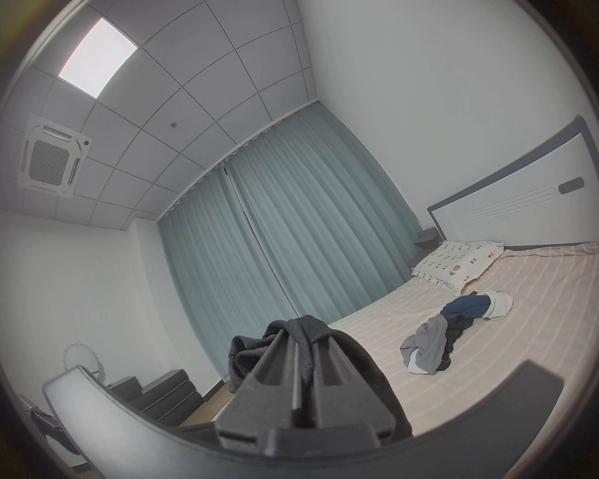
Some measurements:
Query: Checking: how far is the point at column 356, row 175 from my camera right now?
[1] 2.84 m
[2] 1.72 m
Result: [2] 1.72 m
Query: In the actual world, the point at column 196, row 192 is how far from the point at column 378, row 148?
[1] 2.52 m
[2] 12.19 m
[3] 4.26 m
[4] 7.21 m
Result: [1] 2.52 m
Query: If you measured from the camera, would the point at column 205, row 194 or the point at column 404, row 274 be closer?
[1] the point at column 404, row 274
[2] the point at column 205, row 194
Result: [1] the point at column 404, row 274
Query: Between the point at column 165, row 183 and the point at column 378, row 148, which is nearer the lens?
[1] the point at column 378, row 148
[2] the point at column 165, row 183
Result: [1] the point at column 378, row 148
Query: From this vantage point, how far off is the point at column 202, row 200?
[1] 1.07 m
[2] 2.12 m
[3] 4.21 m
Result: [2] 2.12 m
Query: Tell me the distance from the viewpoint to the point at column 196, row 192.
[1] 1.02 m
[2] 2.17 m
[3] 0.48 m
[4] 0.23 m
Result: [2] 2.17 m
